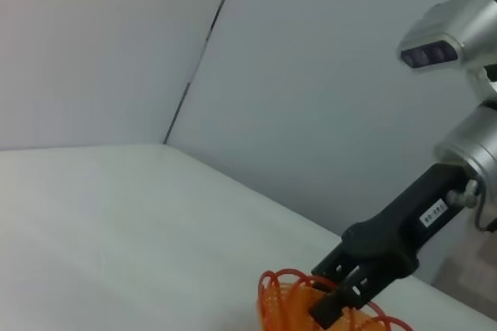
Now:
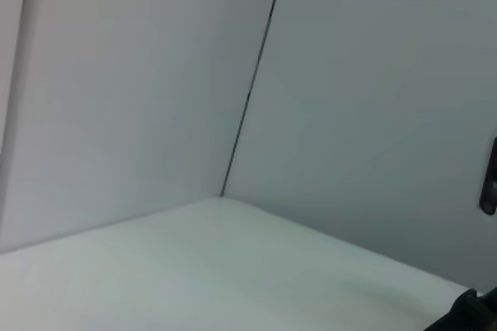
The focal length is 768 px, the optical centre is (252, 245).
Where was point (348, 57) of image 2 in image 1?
[310, 20]
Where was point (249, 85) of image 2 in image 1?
[207, 33]
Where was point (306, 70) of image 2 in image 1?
[266, 26]
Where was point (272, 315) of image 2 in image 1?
[198, 258]
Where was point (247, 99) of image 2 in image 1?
[202, 47]
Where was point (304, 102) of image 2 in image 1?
[259, 59]
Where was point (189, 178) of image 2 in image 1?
[132, 117]
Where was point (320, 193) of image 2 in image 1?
[263, 154]
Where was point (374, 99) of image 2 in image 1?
[330, 66]
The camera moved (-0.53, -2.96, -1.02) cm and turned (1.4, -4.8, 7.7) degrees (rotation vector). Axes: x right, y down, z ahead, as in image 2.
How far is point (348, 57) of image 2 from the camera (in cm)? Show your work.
In image 1: (310, 20)
Lens distortion: small
With the camera's turn undone = (310, 20) rotated by (-1.4, 4.8, -7.7) degrees = (345, 28)
Disparity in y = 28 - 57 = -29 px
Pixels from centre = 28 - 245 = -217 px
Depth = (focal length · move down - pixels from centre · move ahead) / disparity = (768 · (-2.96) - (-217) · (-1.02)) / (-29) = (-2273.28 - 221.34) / (-29) = -2494.62 / (-29) = 86.0 cm
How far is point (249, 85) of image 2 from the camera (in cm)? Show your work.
In image 1: (207, 33)
Lens distortion: small
With the camera's turn undone = (207, 33) rotated by (-1.4, 4.8, -7.7) degrees = (245, 57)
Disparity in y = 57 - 85 = -28 px
Pixels from centre = 57 - 245 = -188 px
Depth = (focal length · move down - pixels from centre · move ahead) / disparity = (768 · (-2.96) - (-188) · (-1.02)) / (-28) = (-2273.28 - 191.76) / (-28) = -2465.04 / (-28) = 88.0 cm
